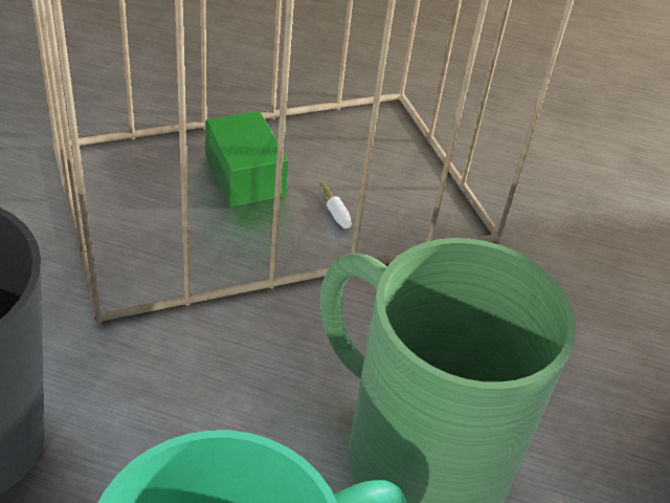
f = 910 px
What's the depth to the mug at [460, 333]?
16.5 inches
does the camera sit more than 9 inches from the block at [244, 157]
yes
Now find how far the spot at pixel [124, 327] is from the mug at [460, 333].
6.8 inches
For the log: distance between the plug at [336, 208] and the block at [244, 157]?
2.4 inches
What's the depth of the spot at pixel [408, 316] in this frame?
15.9 inches
how far away is the plug at [336, 208] from the camera in this shot
21.0 inches
Please identify which of the spot at pixel [477, 355] and the spot at pixel [403, 91] is nearest the camera.
the spot at pixel [477, 355]
closer to camera: the spot at pixel [140, 83] or the spot at pixel [322, 305]?
the spot at pixel [322, 305]
